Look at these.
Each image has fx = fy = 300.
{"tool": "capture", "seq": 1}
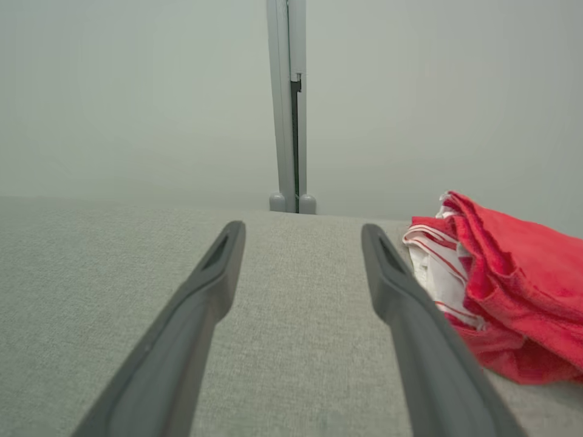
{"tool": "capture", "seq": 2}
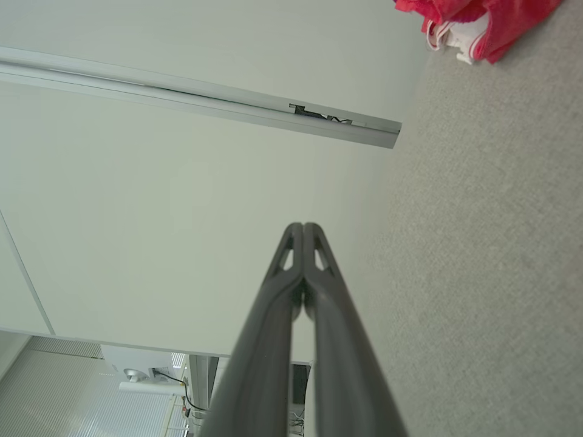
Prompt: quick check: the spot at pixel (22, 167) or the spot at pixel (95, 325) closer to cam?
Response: The spot at pixel (22, 167).

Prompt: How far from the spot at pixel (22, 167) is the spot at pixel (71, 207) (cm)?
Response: 14.1 centimetres.

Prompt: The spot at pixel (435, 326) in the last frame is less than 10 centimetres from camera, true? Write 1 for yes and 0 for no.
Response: 0

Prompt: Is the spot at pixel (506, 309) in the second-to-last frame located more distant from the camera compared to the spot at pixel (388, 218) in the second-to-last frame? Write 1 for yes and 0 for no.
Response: 0

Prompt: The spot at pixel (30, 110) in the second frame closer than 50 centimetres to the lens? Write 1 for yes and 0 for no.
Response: 0

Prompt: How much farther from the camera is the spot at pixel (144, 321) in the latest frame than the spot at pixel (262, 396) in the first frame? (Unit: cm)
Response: 91.5 centimetres.

